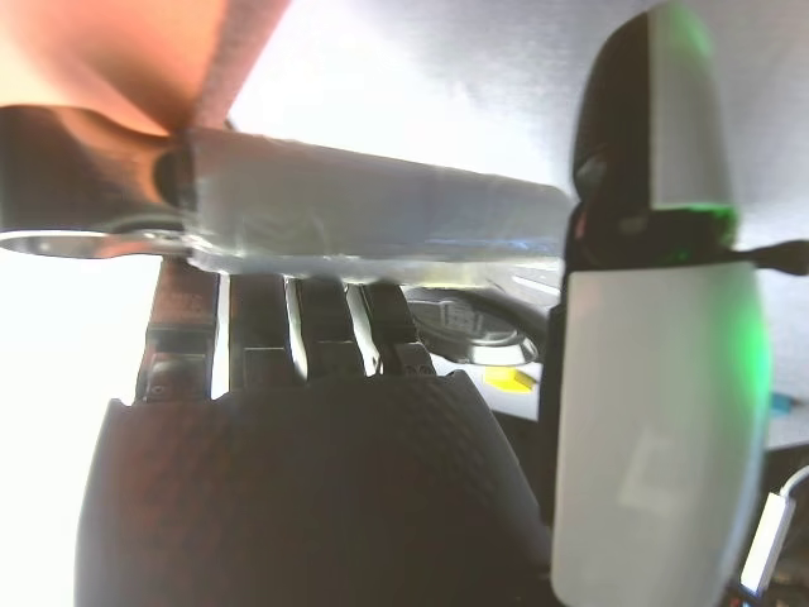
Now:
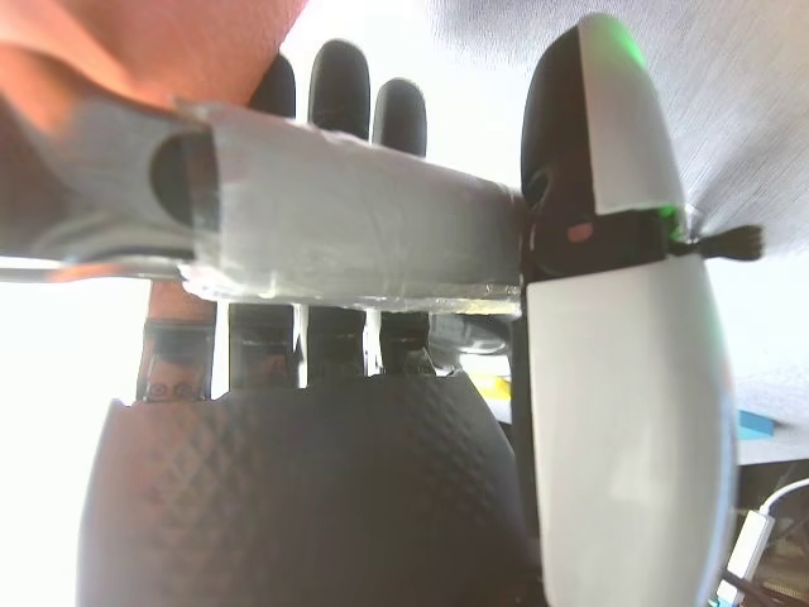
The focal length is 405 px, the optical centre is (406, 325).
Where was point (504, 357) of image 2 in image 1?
[515, 347]
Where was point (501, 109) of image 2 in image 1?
[490, 99]
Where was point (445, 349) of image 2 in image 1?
[458, 342]
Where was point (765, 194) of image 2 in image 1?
[744, 161]
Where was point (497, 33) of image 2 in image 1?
[480, 30]
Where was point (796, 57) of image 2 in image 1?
[752, 30]
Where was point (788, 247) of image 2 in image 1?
[774, 212]
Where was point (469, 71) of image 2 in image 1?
[458, 67]
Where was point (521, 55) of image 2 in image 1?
[503, 48]
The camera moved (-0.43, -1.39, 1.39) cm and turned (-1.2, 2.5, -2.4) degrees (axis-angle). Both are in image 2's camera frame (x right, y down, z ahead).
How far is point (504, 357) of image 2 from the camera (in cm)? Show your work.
In image 1: (515, 347)
Lens distortion: small
Corrected for the turn = (515, 347) rotated by (1.2, -2.5, 2.4) degrees = (495, 342)
Shift in y = 342 - 357 = -15 px
Pixels from centre = 342 - 325 = 17 px
Depth = (focal length × move down - pixels from centre × move ahead) / shift = (405 × (-1.39) - 17 × 1.39) / (-15) = (-562.95 - 23.63) / (-15) = -586.58 / (-15) = 39.1 cm
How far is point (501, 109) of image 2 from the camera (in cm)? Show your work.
In image 1: (490, 99)
Lens distortion: small
Corrected for the turn = (490, 99) rotated by (1.2, -2.5, 2.4) degrees = (482, 93)
Shift in x = 482 - 501 = -19 px
Pixels from centre = 482 - 406 = 76 px
Depth = (focal length × move right - pixels from centre × move ahead) / shift = (405 × (-0.43) - 76 × 1.39) / (-19) = (-174.15 - 105.64) / (-19) = -279.79 / (-19) = 14.7 cm
